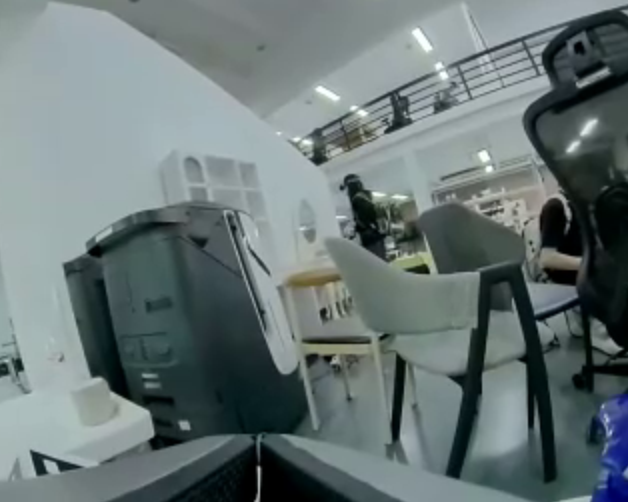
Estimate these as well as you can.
Estimate depth: the surface at <453, 43>. [centimetres] Round it. 529
How far away does the surface at <57, 461> sit from the point where this was shot? [centimetres] Round it. 11
distance from the surface at <415, 53> to the surface at <197, 125>? [centimetres] Round it. 508
Next, the distance between the surface at <9, 201> and the surface at <99, 105>. [centimetres] Round it. 159
How far back from the lens is the surface at <85, 189>? [centimetres] Round it. 173
